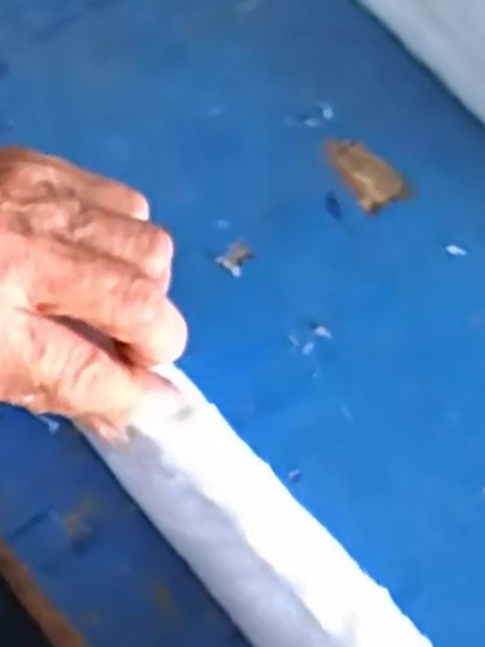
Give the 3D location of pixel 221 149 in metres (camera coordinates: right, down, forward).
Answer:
(-0.008, -0.062, 0.350)

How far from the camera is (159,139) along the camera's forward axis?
347 mm

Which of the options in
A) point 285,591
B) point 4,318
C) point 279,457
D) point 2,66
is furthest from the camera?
point 2,66

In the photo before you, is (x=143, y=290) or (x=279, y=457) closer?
(x=143, y=290)

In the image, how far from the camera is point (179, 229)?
33.6cm

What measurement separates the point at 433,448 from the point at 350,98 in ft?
0.42

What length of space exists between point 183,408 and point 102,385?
0.119ft

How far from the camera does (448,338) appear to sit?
0.33 metres

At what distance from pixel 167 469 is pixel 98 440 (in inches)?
0.91

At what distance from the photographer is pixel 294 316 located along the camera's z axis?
329 mm

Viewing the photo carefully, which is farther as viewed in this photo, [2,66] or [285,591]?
[2,66]

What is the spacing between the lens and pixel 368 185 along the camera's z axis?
1.149ft

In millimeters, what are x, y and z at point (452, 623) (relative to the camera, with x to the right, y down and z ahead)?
(61, 88, 299)

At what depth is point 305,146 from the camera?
0.35 meters

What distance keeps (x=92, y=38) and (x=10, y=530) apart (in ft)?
0.59

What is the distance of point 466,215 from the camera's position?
348 millimetres

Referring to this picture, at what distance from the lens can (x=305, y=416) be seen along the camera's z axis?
318 mm

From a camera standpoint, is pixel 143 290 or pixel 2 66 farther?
pixel 2 66

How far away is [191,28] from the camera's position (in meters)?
0.37

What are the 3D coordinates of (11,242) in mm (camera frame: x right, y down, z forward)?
(-59, -21, 246)

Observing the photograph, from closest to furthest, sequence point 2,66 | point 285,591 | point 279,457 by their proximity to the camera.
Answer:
1. point 285,591
2. point 279,457
3. point 2,66

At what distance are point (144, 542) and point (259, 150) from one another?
0.14 meters

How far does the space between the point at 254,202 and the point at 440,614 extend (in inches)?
5.73
